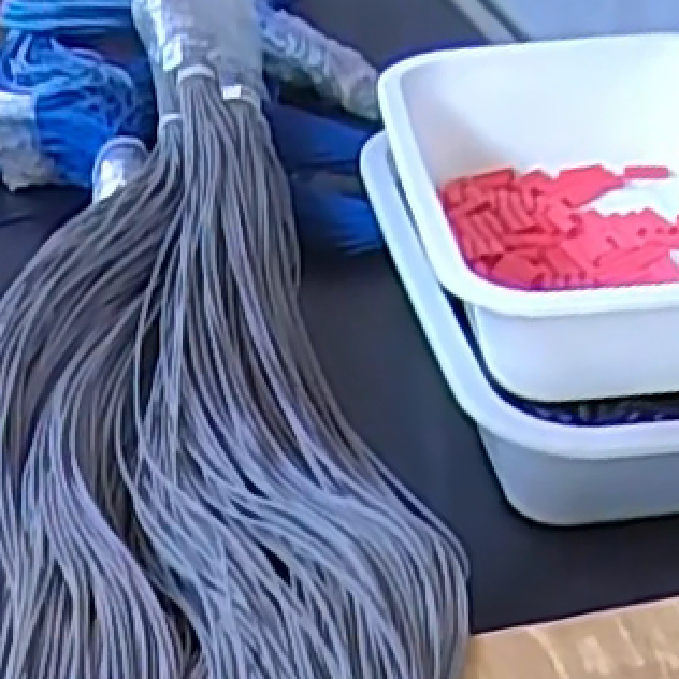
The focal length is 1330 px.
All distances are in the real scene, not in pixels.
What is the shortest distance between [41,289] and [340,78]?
1.250 feet

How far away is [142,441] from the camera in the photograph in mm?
632

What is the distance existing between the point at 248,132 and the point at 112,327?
18.3 cm

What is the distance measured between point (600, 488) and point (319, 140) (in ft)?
1.223

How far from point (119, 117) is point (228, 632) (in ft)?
1.508

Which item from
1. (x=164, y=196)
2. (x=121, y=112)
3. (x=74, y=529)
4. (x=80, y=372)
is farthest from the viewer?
(x=121, y=112)

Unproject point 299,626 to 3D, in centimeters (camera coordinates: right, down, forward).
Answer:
(-1.5, 10.6, 48.4)

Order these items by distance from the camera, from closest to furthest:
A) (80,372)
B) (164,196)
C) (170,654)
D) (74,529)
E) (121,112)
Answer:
(170,654), (74,529), (80,372), (164,196), (121,112)

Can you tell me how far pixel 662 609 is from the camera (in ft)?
1.720

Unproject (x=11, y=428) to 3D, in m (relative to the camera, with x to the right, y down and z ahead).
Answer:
(-0.159, 0.044, 0.644)

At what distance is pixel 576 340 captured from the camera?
1.892 ft

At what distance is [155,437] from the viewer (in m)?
0.645

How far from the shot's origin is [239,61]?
86.0cm

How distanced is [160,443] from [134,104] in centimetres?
31.7

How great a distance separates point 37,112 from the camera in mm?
840

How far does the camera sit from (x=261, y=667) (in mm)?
470

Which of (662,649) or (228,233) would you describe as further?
(228,233)

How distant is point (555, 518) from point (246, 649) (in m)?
0.203

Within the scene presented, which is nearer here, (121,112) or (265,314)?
(265,314)

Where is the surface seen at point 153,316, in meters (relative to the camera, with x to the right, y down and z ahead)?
(-0.102, -0.012, 0.731)

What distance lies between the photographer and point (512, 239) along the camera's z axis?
71.8 cm

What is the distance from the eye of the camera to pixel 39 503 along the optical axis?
1.945 ft

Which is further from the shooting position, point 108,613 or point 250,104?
point 250,104
